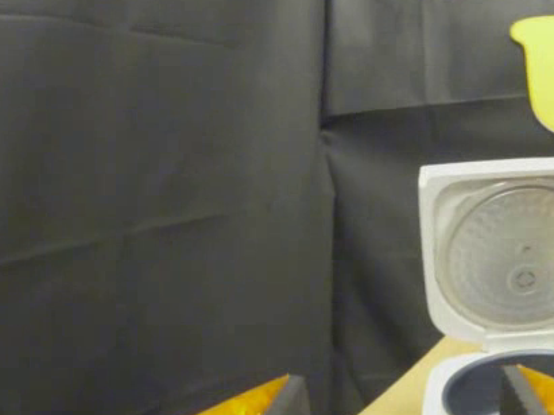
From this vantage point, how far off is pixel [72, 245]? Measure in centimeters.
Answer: 69.0
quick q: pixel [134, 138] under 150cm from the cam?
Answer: Yes.
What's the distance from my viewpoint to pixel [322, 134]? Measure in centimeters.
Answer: 120.5
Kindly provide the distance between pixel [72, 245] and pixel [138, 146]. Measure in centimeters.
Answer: 24.3
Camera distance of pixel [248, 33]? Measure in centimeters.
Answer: 98.7
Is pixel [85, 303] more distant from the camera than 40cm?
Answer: Yes.
